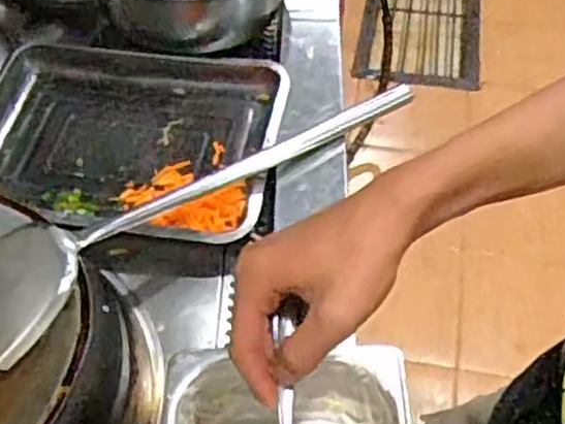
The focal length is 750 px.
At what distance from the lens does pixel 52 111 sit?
0.848m

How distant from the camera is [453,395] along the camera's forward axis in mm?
1435

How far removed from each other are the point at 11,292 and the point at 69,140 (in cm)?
25.0

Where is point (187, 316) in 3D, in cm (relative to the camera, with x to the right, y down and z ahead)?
(-9.0, 9.9, 71.0)

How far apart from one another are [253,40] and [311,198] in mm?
286

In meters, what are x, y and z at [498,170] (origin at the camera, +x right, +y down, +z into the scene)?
(0.122, -0.023, 0.421)

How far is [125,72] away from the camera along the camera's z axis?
2.870 ft

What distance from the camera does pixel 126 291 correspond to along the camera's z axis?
0.730 meters

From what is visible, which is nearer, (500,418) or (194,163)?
(500,418)

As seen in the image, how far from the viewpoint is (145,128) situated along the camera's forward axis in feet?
2.807

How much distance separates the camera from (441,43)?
205.0cm

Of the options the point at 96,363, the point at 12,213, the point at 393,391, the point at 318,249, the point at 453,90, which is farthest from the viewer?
the point at 453,90

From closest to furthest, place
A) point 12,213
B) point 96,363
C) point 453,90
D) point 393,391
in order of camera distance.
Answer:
1. point 393,391
2. point 96,363
3. point 12,213
4. point 453,90

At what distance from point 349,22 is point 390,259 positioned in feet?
5.222

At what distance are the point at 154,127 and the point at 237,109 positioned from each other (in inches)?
3.83

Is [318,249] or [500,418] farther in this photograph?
[500,418]

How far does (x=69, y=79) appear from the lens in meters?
0.877

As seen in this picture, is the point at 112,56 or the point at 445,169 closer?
the point at 445,169

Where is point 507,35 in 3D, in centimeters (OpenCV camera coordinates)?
(64.3, -50.4, 211.2)

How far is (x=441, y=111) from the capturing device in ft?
6.355

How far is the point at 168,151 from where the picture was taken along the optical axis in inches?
33.53

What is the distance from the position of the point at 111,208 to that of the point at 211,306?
0.528 feet
